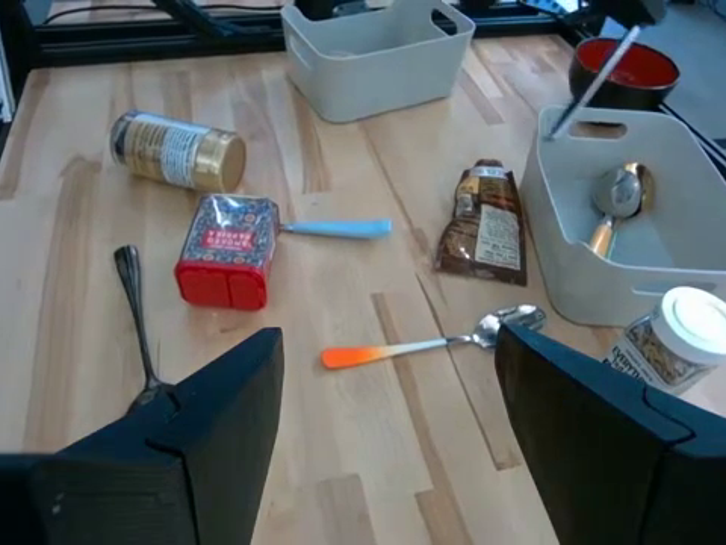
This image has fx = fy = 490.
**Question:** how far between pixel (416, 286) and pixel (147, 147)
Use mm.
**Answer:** about 266 mm

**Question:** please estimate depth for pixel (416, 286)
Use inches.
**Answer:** about 16.2 in

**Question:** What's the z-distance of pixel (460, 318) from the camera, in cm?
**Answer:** about 39.4 cm

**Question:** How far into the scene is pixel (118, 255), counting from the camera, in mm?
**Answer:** about 406 mm

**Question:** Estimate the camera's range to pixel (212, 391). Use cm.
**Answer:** about 7.4 cm

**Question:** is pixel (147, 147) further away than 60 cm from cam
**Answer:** nope

